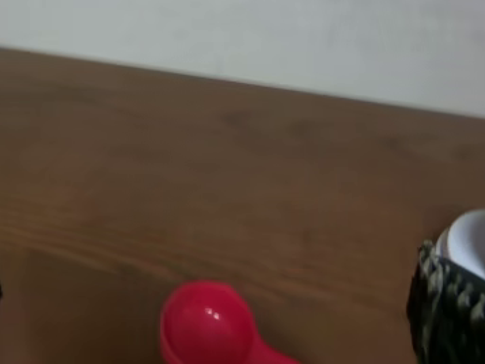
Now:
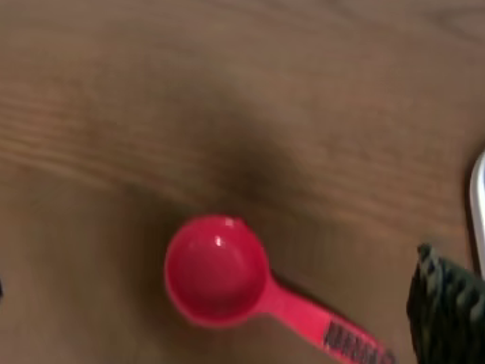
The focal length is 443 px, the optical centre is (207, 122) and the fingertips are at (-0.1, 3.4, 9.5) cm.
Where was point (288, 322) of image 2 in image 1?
out of view
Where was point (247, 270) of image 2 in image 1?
[237, 331]
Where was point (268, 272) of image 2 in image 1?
[256, 333]
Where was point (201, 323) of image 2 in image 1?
out of view
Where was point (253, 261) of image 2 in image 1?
[242, 322]
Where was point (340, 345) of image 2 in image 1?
out of view
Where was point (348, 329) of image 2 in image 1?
out of view
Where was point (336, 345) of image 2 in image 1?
out of view
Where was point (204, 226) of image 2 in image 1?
[197, 290]
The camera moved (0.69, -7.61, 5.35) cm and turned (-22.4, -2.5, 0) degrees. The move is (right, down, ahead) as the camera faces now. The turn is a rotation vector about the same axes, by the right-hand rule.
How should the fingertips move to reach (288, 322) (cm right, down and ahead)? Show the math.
Match in image 1: out of view, so can't triangulate
Depth ≈ 26.5 cm
Right of the camera = (x - centre x) · depth / focal length = (288 - 207) · 26.5 / 443 = 4.8 cm
Down from the camera = (y - centre y) · depth / focal length = (322 - 122) · 26.5 / 443 = 12.0 cm
From the fingertips = (right, down, depth) - fingertips = (4.8, 12.0, 26.5) - (-0.1, 3.4, 9.5) = (4.9, 8.6, 17.0) cm
Between the fingers? no
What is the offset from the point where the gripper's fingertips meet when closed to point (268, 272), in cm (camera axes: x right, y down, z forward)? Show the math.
Match in image 1: (256, 333)
Lens distortion: small
With the camera's turn undone = (256, 333) rotated by (22.4, 2.5, 0) degrees = (270, 146)
Parallax in y = 146 - 272 = -126 px
Pixels from centre = 146 - 122 = 24 px
Depth = (focal length · move down - pixels from centre · move ahead) / parallax = (443 · (-7.61) - 24 · 5.35) / (-126) = (-3371.23 - 128.4) / (-126) = -3499.63 / (-126) = 27.8 cm
Right of the camera = (x - centre x) · depth / focal length = (268 - 207) · 27.8 / 443 = 3.8 cm
Down from the camera = (y - centre y) · depth / focal length = (272 - 122) · 27.8 / 443 = 9.4 cm
From the fingertips = (right, down, depth) - fingertips = (3.8, 9.4, 27.8) - (-0.1, 3.4, 9.5) = (3.9, 6.0, 18.3) cm
Between the fingers? no
